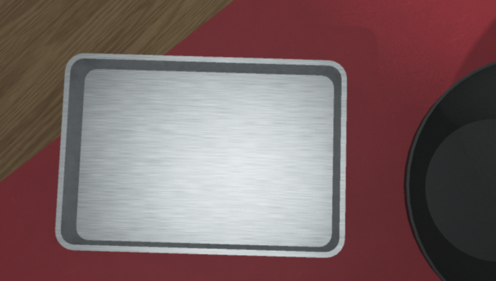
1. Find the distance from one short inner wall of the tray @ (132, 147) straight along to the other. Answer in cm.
Around 19cm.
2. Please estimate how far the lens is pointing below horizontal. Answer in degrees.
Around 85 deg.
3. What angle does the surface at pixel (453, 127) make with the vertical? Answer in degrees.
Around 39 deg.
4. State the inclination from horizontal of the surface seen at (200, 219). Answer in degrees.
Around 0 deg.
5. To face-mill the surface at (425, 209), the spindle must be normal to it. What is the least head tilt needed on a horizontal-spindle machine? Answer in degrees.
Around 39 deg.
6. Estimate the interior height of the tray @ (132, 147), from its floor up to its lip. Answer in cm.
Around 3cm.
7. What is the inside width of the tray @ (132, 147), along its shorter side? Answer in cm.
Around 13cm.
